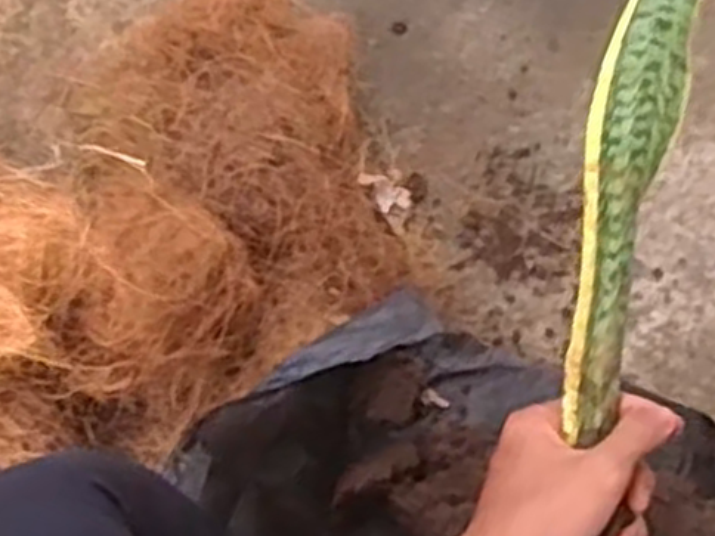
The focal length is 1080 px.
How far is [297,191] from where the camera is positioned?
72.6 cm

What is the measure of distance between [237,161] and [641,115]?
11.23 inches

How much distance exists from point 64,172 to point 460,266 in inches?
11.34

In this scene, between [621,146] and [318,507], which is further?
[318,507]

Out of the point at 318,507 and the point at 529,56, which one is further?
the point at 529,56

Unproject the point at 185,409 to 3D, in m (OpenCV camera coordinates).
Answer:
(-0.112, 0.092, 0.699)

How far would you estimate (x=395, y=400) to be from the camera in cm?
71.1

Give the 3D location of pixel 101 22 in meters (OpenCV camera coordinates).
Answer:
(-0.204, -0.194, 0.852)

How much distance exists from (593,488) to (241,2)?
0.495 metres

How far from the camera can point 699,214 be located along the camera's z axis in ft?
2.658

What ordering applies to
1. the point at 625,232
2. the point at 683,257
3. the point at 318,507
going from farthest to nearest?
the point at 683,257, the point at 318,507, the point at 625,232

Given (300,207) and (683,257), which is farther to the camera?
(683,257)

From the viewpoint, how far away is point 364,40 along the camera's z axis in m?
0.846

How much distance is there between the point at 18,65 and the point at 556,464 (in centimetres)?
55.4

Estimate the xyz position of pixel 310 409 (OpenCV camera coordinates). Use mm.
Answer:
(-30, 92, 698)

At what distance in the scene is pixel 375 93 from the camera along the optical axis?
0.832 m

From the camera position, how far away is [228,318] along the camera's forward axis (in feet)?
2.201

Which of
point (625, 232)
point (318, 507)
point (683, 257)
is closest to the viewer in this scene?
point (625, 232)

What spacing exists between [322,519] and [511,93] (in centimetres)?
36.3

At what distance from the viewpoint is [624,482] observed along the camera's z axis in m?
0.467

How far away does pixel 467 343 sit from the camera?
0.744 meters

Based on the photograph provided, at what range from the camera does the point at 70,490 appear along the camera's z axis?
451 millimetres

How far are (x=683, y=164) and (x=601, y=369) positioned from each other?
1.186 ft
